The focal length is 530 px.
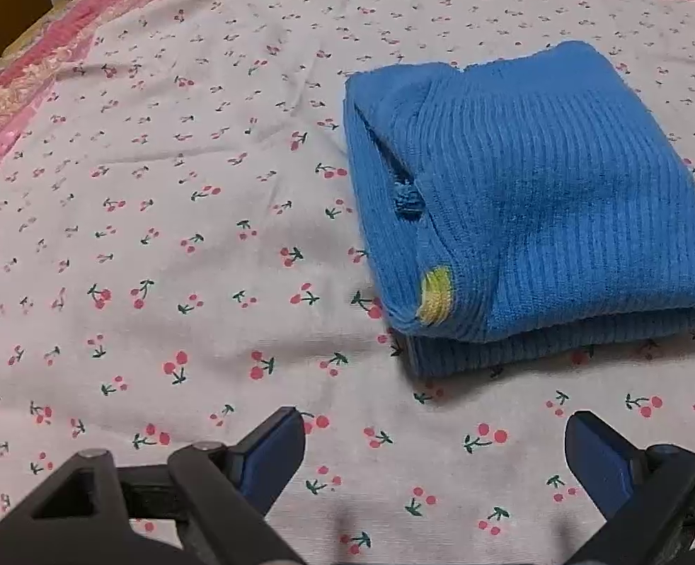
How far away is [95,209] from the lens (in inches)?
13.37

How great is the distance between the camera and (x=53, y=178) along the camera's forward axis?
15.20 inches

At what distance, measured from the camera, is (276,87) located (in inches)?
14.82

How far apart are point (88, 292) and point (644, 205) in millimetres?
300

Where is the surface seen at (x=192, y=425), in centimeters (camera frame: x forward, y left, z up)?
(23.6, 7.4, -6.6)

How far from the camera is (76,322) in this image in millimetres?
272

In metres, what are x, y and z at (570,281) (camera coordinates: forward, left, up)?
(0.212, -0.095, 0.001)

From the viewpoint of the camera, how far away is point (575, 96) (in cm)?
26.8

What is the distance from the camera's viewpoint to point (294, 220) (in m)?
0.292

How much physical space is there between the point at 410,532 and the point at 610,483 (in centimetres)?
11.7

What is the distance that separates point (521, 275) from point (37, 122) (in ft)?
1.639

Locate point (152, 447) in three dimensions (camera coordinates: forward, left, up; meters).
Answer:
(0.234, 0.096, -0.077)

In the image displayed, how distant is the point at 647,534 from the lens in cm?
6.2

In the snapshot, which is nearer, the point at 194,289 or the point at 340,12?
the point at 194,289

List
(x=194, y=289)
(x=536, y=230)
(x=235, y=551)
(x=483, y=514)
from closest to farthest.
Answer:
(x=235, y=551), (x=483, y=514), (x=536, y=230), (x=194, y=289)

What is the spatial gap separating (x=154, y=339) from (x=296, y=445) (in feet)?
0.496

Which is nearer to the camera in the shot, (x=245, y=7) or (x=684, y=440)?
(x=684, y=440)

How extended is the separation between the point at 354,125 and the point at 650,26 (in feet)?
1.367

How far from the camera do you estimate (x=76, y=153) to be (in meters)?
0.416

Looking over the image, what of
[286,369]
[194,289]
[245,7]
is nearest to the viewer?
[286,369]

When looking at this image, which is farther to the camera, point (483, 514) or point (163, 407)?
point (163, 407)

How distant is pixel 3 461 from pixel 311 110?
30.6 centimetres

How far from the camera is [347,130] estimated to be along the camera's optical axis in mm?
306
